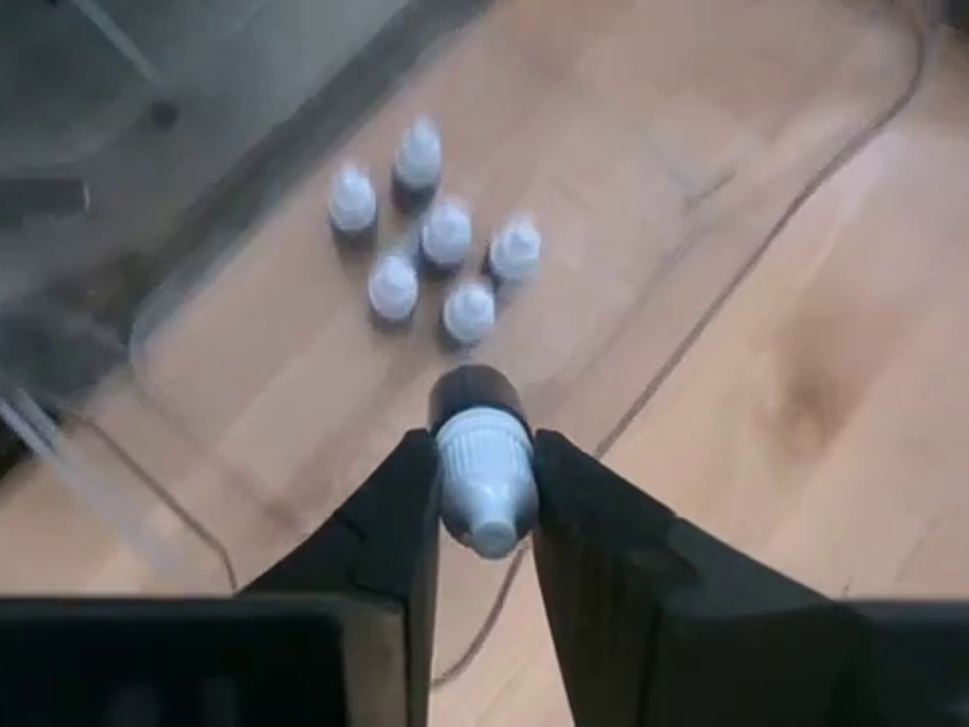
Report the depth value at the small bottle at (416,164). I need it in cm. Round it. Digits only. 25
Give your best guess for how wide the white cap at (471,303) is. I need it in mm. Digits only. 18
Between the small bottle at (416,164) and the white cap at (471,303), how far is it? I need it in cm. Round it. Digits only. 6
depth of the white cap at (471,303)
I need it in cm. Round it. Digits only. 23
